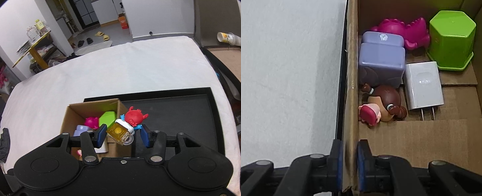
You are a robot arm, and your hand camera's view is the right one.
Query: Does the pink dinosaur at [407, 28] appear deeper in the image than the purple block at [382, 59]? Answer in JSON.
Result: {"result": true}
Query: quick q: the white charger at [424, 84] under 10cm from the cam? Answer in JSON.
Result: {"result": false}
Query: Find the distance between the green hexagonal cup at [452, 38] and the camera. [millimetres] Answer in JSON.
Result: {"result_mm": 222}
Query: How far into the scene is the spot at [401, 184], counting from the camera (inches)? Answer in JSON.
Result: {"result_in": 3.1}
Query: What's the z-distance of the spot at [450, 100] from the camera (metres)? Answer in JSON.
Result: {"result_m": 0.246}
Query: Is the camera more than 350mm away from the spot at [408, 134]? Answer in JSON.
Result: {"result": false}
